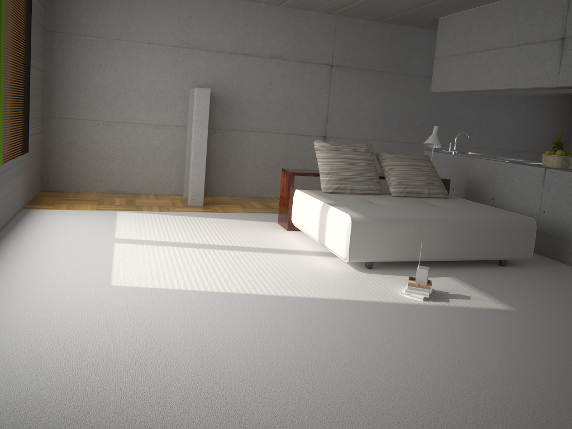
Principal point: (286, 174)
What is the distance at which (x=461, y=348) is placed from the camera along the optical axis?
3102 millimetres

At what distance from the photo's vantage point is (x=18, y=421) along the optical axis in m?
2.06

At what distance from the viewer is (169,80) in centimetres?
764

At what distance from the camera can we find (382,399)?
2445 mm

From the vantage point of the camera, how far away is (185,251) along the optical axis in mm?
4758

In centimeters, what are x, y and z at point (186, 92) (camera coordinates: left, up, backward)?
(155, 129, -774)

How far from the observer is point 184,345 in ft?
9.32

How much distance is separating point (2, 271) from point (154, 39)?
4.63 metres

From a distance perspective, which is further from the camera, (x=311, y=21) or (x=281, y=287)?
(x=311, y=21)

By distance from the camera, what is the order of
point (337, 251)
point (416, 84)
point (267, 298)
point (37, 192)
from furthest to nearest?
1. point (416, 84)
2. point (37, 192)
3. point (337, 251)
4. point (267, 298)

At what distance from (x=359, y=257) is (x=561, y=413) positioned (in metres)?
2.22

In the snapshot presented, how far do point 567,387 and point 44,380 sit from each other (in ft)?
8.98

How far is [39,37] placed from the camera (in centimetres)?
663

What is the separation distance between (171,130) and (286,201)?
8.77 ft

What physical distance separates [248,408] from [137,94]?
20.0ft

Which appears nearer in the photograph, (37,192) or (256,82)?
(37,192)

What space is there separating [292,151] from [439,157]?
239 cm

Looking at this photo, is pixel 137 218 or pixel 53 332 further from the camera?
pixel 137 218

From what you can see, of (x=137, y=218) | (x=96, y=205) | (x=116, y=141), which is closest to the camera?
(x=137, y=218)

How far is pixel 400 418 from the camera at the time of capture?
2301 millimetres

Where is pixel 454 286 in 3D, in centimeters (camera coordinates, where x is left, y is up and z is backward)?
(-148, -98, -435)

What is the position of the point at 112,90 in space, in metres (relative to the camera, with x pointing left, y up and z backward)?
(2.60, 1.27, -7.41)

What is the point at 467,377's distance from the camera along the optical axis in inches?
108
